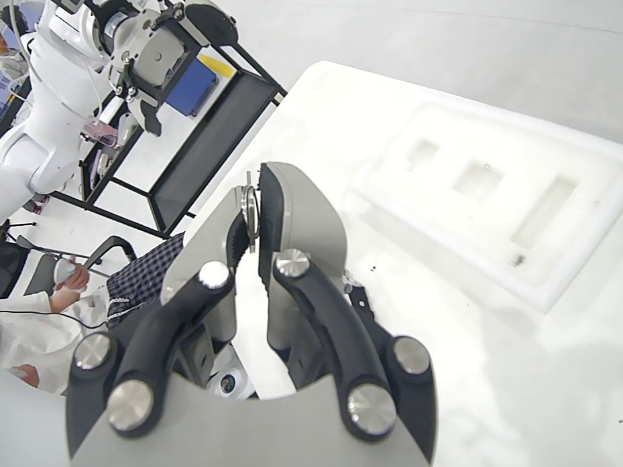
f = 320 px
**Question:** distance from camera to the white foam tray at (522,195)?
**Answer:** I'd estimate 38.2 centimetres.

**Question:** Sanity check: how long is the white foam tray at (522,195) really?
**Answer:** Around 29.7 centimetres long.

